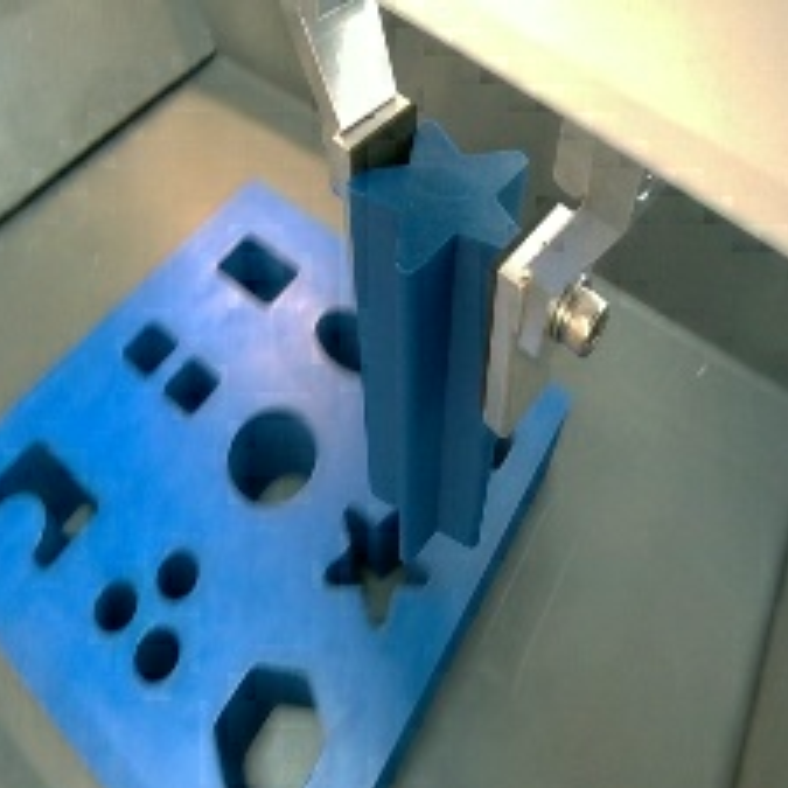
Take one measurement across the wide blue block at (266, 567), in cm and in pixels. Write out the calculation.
Actual size ≈ 23.0 cm
Opposite edges: (25, 400), (431, 682)
Size in pixels = √((431 − 25)² + (682 − 400)²) = 494 px
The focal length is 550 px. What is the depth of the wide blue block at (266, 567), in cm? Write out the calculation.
Depth = focal length × actual size / size in pixels = 550 × 23.0 / 494 = 25.6 cm
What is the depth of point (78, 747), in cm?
20.9
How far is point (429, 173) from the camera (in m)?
0.129
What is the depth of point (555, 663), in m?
0.278
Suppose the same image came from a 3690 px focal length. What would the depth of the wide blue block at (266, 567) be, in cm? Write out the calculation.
Depth = focal length × actual size / size in pixels = 3690 × 23.0 / 494 = 171.8 cm
